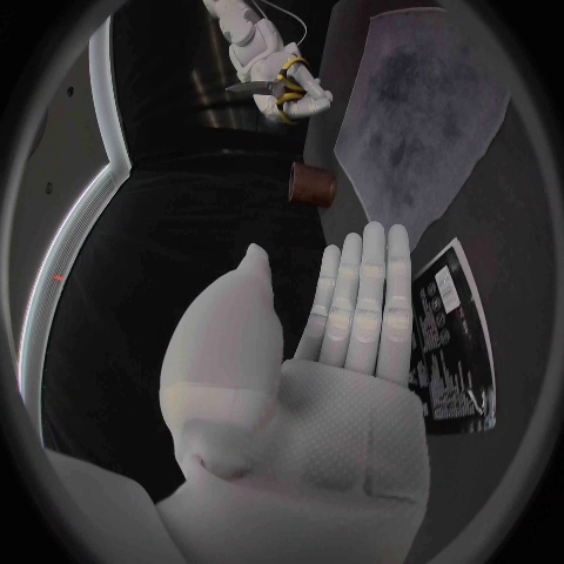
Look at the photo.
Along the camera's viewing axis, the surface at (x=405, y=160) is 14.3 centimeters out.
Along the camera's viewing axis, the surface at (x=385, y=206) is 18.9 centimeters out.
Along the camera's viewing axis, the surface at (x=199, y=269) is 68.5 centimeters out.
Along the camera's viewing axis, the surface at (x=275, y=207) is 93.8 centimeters out.
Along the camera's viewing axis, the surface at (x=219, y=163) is 106.5 centimeters out.
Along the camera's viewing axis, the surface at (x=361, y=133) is 23.3 centimeters out.
